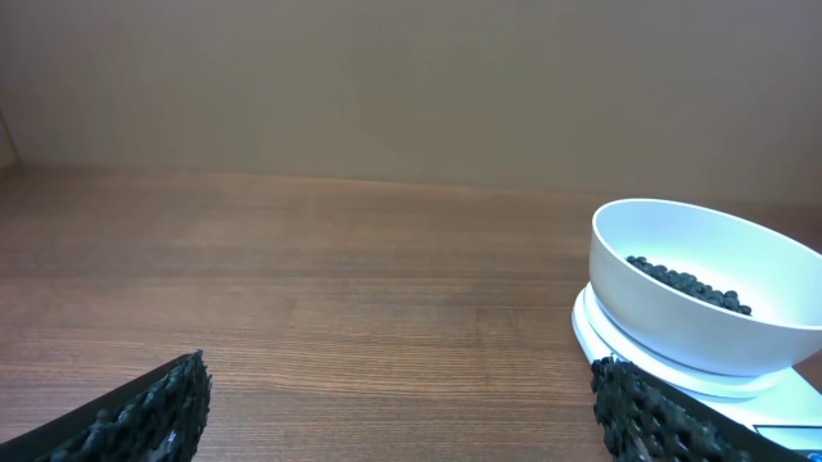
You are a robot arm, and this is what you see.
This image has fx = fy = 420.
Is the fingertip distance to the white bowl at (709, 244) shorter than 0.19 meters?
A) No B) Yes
A
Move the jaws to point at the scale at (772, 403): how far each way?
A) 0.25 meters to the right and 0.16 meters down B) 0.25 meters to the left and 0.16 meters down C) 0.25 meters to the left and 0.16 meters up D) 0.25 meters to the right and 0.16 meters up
A
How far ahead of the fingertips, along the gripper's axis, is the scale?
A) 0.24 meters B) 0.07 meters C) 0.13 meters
C
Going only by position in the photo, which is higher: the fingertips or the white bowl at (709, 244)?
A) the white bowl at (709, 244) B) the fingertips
A
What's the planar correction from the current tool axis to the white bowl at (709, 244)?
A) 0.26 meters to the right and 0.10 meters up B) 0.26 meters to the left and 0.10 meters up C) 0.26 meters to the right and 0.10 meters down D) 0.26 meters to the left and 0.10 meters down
C
